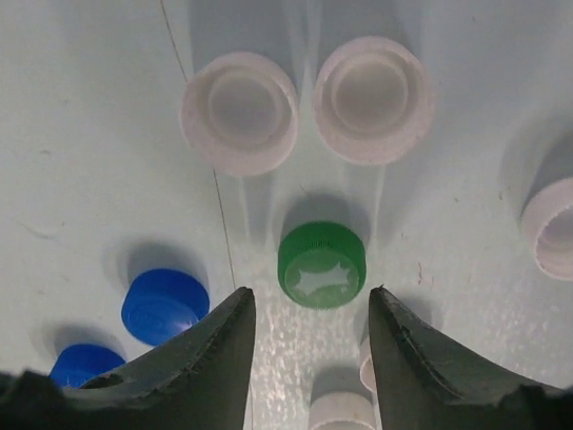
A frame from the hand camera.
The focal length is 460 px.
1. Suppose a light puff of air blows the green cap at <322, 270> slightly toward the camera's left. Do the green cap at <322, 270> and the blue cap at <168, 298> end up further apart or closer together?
closer together
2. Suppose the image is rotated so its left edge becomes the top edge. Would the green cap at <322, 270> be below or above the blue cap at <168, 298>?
below
